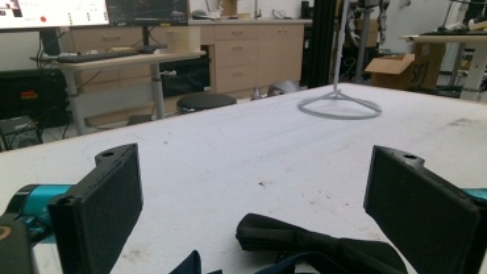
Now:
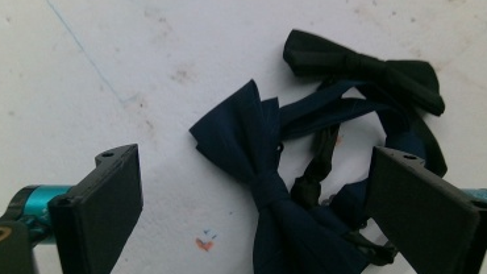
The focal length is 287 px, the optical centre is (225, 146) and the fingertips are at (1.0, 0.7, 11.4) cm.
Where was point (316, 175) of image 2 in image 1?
out of view
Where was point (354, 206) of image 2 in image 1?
out of view
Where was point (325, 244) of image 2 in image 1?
out of view
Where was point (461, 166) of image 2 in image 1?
out of view
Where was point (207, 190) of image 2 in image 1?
out of view
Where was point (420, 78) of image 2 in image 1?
[381, 256]
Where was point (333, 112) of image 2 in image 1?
out of view
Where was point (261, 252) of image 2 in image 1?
out of view
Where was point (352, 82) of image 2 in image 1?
[301, 254]
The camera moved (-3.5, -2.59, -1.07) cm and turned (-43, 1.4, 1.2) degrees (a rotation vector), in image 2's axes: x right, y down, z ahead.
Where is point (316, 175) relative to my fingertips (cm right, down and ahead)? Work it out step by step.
In image 1: out of view, so can't triangulate
Depth ≈ 15.7 cm
Right of the camera = (x - centre x) × depth / focal length = (316 - 225) × 15.7 / 287 = 5.0 cm
Down from the camera = (y - centre y) × depth / focal length = (175 - 146) × 15.7 / 287 = 1.6 cm
Offset = (right, down, depth) - fingertips = (5.0, 1.6, 15.7) - (1.0, 0.7, 11.4) = (4.0, 0.9, 4.3) cm
If I closed now, would that point be between the fingertips? no
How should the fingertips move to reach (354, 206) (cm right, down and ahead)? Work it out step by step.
In image 1: out of view, so can't triangulate
Depth ≈ 13.2 cm
Right of the camera = (x - centre x) × depth / focal length = (354 - 225) × 13.2 / 287 = 5.9 cm
Down from the camera = (y - centre y) × depth / focal length = (206 - 146) × 13.2 / 287 = 2.8 cm
Offset = (right, down, depth) - fingertips = (5.9, 2.8, 13.2) - (1.0, 0.7, 11.4) = (4.9, 2.1, 1.8) cm
If I closed now, would that point be between the fingertips? no
